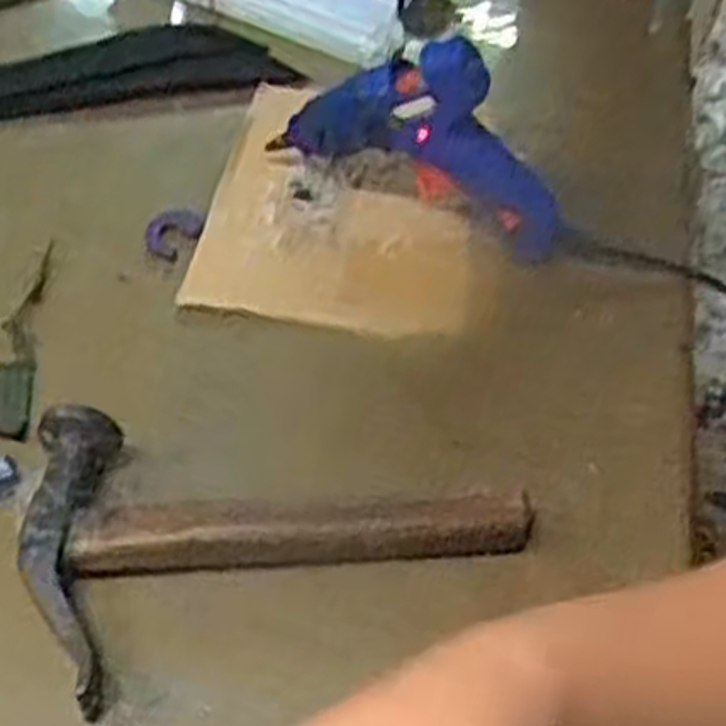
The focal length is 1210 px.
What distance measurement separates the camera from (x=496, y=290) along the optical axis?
56.8 centimetres

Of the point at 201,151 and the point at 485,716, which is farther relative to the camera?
the point at 201,151

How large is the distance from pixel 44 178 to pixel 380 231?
0.547ft

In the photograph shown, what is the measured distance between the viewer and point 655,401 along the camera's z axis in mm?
514

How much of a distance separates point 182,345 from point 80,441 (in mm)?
86

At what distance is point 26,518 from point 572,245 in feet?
0.927

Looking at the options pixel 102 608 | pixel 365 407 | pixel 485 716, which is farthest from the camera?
pixel 365 407

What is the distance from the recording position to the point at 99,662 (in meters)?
0.419

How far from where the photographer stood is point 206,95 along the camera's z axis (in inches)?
26.00

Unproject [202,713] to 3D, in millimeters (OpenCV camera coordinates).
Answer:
(-56, 122, 411)

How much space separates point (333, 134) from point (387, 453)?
15.6cm

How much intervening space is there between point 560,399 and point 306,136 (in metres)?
0.173

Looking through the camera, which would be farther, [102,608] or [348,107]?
[348,107]

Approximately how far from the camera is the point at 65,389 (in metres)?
0.518

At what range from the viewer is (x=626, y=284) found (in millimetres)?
563

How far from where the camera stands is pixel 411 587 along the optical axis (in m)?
0.450

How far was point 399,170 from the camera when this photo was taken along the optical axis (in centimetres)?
59.8

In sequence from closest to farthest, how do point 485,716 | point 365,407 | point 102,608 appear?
point 485,716
point 102,608
point 365,407

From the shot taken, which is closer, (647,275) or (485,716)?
(485,716)

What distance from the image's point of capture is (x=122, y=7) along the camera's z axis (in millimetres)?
719

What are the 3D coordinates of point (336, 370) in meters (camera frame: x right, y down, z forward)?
(-0.012, 0.004, 0.531)

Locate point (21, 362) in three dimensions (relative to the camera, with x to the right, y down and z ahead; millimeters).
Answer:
(-149, 0, 525)

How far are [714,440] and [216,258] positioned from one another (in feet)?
1.132
